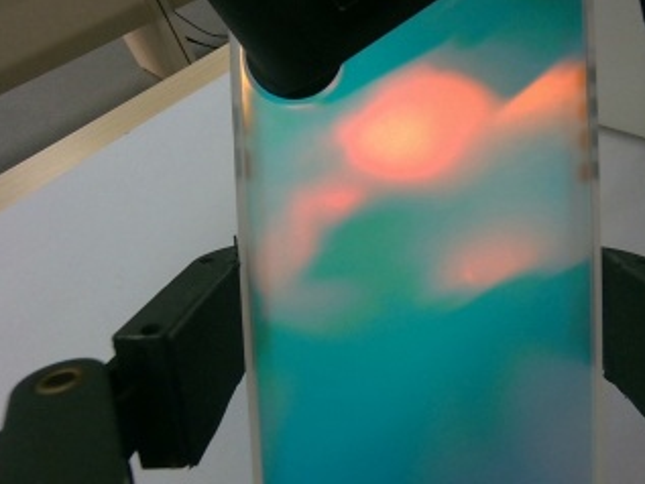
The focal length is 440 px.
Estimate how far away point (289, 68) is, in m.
0.079
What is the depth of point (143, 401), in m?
0.067
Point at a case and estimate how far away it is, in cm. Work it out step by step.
Location: (420, 301)
Edge pixels: (241, 247), (595, 237)
Size in pixels = √((595 − 241)² + (247 − 237)²) = 354 px
True size ≈ 6.3 cm
Depth = focal length × true size / size in pixels = 440 × 6.3 / 354 = 7.8 cm
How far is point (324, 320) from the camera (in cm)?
7.6
